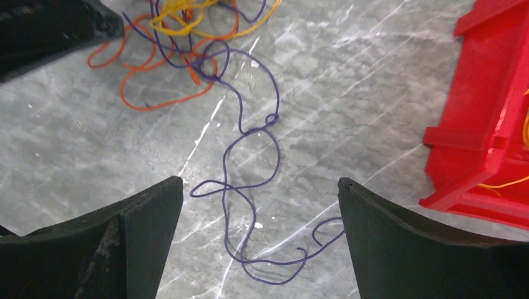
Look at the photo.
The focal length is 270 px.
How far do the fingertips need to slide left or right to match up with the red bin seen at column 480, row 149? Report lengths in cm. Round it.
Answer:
right 13 cm
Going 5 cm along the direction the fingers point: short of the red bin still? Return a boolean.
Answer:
false
